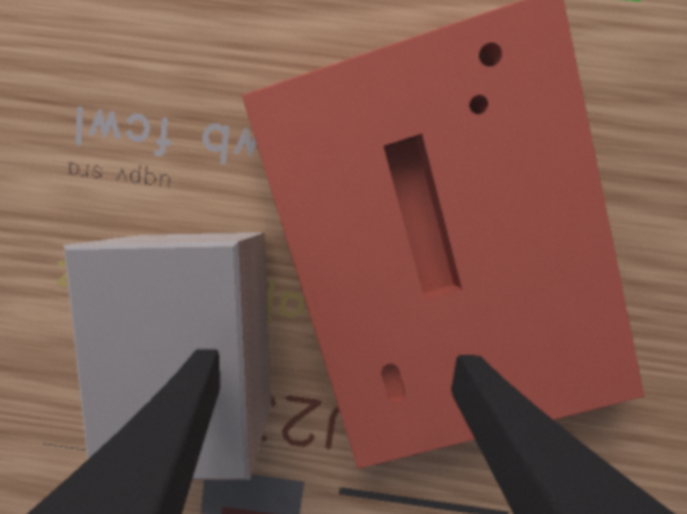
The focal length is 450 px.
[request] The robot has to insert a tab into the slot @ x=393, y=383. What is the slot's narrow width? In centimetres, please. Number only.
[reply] 0.7
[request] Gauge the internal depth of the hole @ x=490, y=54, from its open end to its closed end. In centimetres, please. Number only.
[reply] 0.9
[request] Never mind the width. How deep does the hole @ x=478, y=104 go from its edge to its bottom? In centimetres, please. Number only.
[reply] 1.1
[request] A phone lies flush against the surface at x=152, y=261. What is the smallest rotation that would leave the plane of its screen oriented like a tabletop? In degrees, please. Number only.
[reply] 0
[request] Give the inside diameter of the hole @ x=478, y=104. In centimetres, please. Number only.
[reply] 0.6
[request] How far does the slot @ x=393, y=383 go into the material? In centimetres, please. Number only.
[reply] 0.4
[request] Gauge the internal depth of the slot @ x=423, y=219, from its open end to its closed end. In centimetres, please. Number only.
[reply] 1.1
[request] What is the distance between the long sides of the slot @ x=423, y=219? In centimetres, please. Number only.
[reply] 1.3
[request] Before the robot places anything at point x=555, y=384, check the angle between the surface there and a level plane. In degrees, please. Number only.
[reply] 0
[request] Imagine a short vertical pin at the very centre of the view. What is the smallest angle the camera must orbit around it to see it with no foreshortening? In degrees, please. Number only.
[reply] 84
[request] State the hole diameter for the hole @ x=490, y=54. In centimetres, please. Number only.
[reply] 0.7
